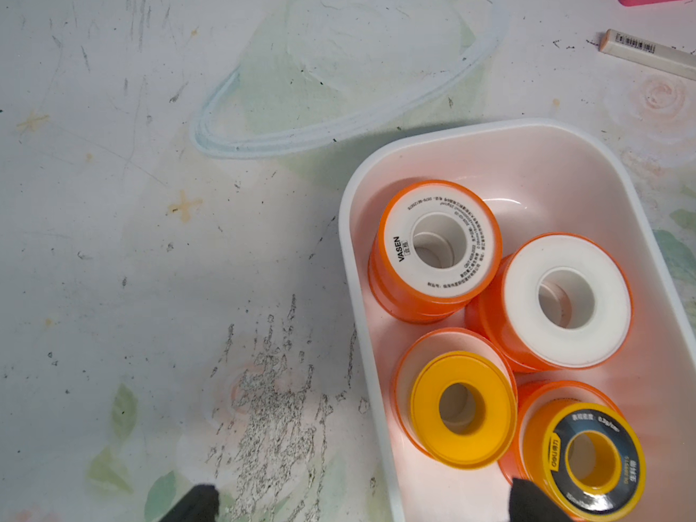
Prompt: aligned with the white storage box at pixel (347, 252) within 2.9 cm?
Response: yes

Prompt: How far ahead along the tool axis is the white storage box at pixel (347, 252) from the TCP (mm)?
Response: The along-axis distance from the fingertips to the white storage box at pixel (347, 252) works out to 109 mm.

